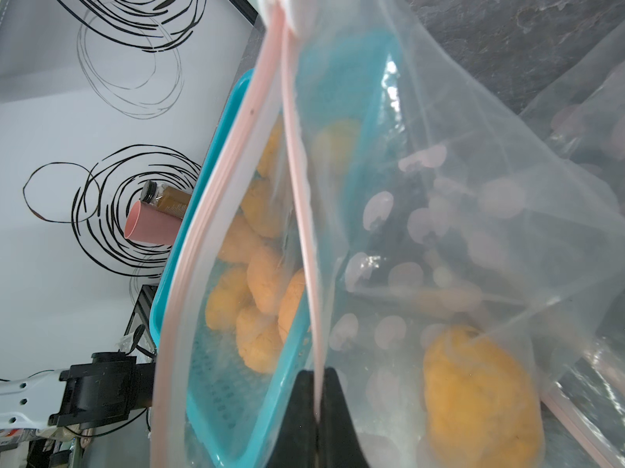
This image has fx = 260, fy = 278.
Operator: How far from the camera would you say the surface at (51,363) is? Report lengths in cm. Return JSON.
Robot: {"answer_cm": 61.0}
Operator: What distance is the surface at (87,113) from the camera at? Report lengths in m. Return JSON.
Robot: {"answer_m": 0.544}
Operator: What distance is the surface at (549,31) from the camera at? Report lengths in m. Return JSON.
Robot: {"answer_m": 0.222}
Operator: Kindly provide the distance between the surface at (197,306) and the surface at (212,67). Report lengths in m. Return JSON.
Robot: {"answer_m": 0.746}
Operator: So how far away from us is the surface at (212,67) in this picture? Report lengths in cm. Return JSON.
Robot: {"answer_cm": 67.1}
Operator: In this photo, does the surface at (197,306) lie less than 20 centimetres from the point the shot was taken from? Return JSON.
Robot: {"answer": true}
